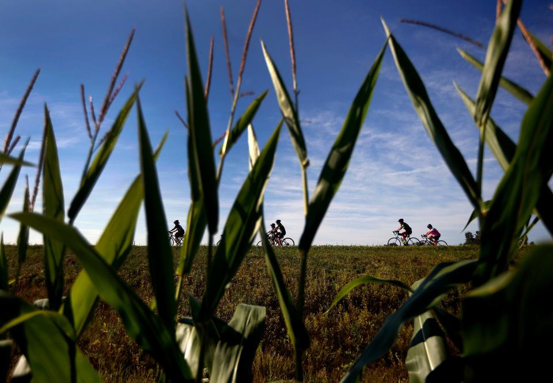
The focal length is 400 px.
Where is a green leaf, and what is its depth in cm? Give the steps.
Location: (155, 230)
Edges: (138, 98), (169, 326)
Size in the image = sqrt((169 - 138)^2 + (326 - 98)^2) = 230 px
Real size ≈ 42.0 cm
Depth = focal length * real size / size in the image = 400 * 42.0 / 230 = 73.0 cm
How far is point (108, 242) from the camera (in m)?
0.861
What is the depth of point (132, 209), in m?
0.873
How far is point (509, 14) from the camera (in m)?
0.702
